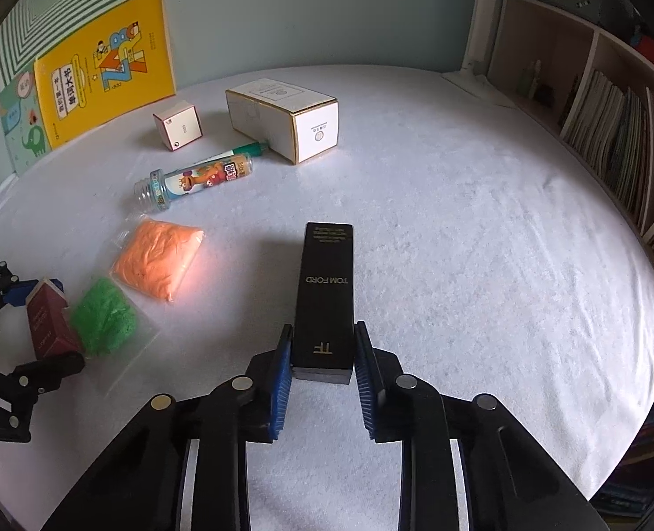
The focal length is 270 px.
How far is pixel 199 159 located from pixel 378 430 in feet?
0.83

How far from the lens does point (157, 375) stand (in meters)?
0.11

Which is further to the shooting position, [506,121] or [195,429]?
[506,121]

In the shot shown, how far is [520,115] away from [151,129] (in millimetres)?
620

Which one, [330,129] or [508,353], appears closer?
[508,353]

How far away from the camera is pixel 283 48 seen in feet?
1.23

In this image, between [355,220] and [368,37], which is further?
[368,37]

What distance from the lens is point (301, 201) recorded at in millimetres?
185

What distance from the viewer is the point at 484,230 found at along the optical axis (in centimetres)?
17.5

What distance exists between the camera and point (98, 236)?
168 millimetres

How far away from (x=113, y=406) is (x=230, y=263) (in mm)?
116

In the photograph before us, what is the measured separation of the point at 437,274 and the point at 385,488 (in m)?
0.12

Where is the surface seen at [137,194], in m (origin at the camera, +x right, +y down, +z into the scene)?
(-0.142, -0.053, 0.160)

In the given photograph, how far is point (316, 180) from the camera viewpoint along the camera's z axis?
199 mm

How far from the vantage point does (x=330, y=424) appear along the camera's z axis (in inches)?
4.20

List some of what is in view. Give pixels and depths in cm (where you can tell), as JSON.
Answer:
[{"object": "long black box", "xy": [325, 296], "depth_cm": 11.7}, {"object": "bookshelf", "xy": [606, 120]}]

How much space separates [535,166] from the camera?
240mm

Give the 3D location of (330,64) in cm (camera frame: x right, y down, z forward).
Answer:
(0.7, -39.6, 42.2)
